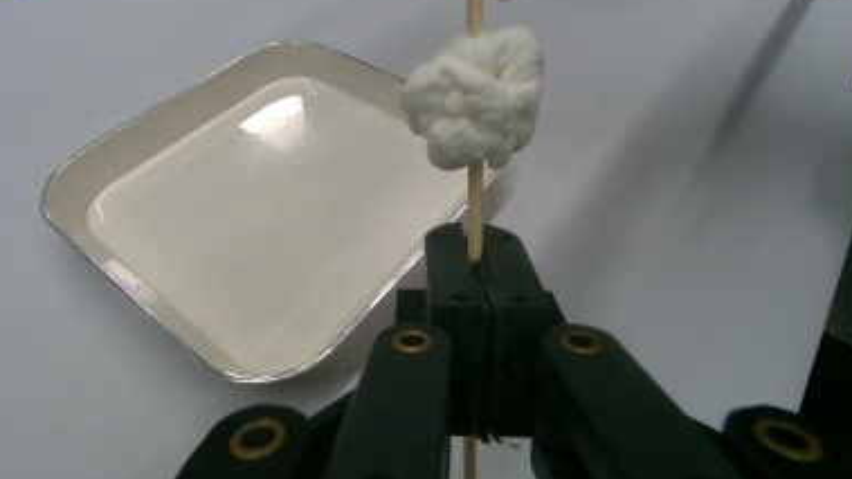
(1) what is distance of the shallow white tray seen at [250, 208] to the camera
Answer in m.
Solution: About 0.21 m.
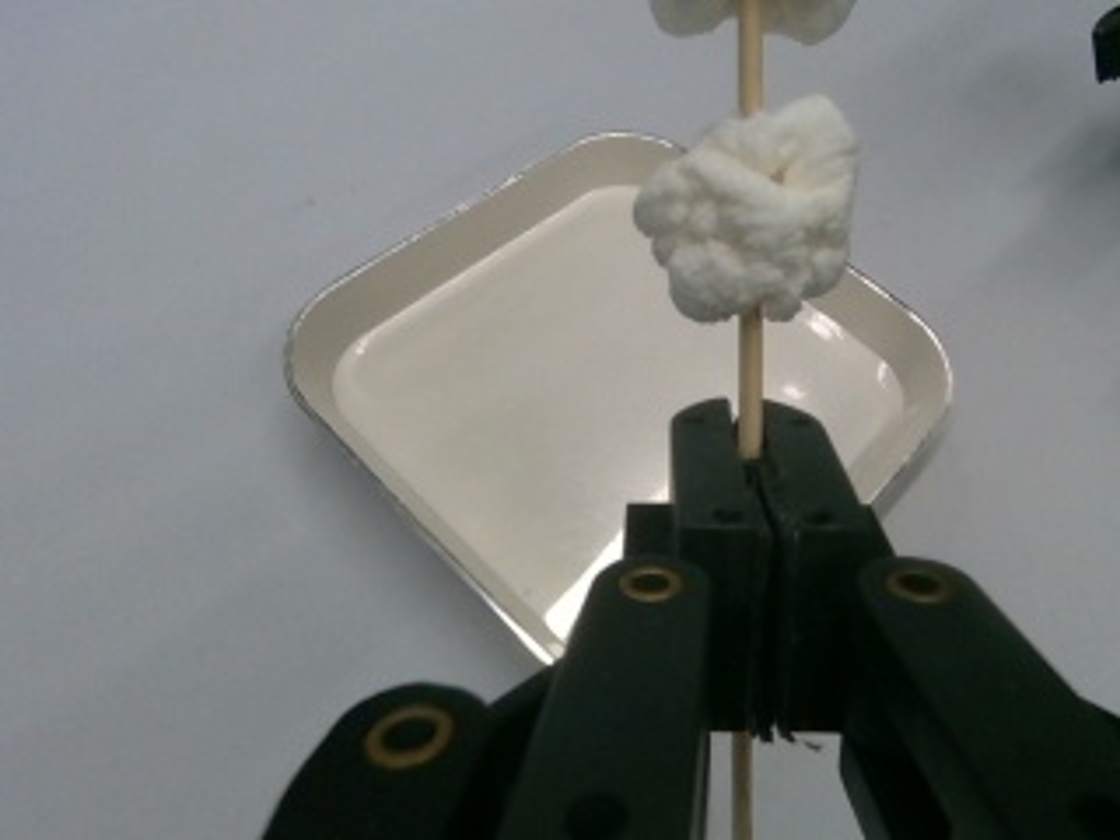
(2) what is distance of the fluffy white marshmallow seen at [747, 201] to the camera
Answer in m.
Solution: About 0.09 m.
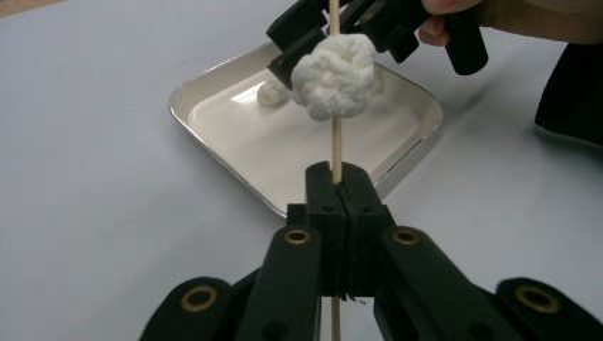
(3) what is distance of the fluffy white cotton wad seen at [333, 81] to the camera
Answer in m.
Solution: About 0.09 m.
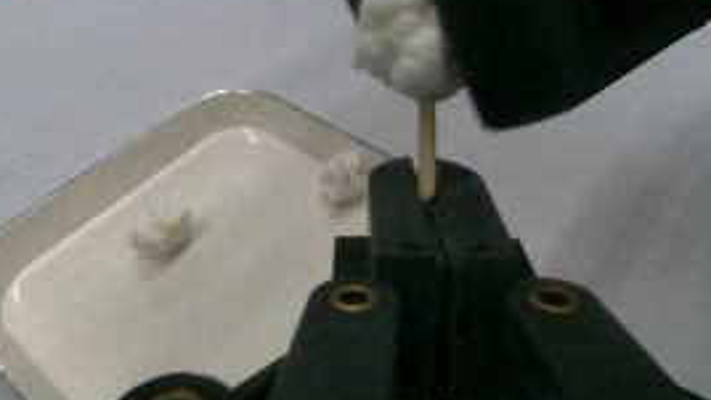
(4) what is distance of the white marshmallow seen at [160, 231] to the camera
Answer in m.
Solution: About 0.22 m.
